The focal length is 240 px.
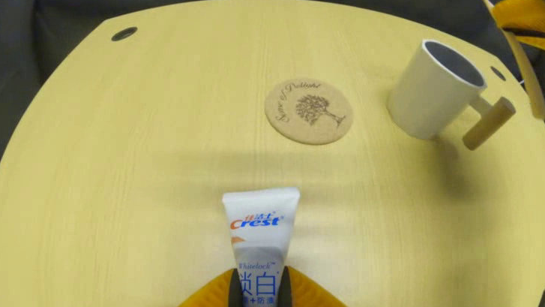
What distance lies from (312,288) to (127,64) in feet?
1.266

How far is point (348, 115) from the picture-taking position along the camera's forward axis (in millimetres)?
242

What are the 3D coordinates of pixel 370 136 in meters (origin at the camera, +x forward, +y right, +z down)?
(0.232, 0.102, -0.021)

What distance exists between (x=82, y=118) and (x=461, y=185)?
47.7cm

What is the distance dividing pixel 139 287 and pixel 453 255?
296 millimetres

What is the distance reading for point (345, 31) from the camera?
35.6 centimetres

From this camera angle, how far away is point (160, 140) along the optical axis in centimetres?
21.8

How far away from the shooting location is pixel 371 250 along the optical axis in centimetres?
17.1

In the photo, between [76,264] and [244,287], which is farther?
[76,264]

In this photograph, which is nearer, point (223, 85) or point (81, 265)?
point (81, 265)

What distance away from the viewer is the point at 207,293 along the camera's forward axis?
9.9cm

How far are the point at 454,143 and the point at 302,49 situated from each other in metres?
0.252

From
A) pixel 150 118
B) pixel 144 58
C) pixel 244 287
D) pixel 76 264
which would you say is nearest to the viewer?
pixel 244 287

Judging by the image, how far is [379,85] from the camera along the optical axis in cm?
27.8

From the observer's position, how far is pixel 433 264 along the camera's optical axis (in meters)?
0.162

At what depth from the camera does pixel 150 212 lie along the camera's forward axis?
17.8cm

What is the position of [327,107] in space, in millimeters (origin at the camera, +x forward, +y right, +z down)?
(244, 58, -56)

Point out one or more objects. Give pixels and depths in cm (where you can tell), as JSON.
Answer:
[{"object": "wooden peg handle", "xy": [489, 125]}, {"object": "pale wooden counter", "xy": [96, 199], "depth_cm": 18.0}]
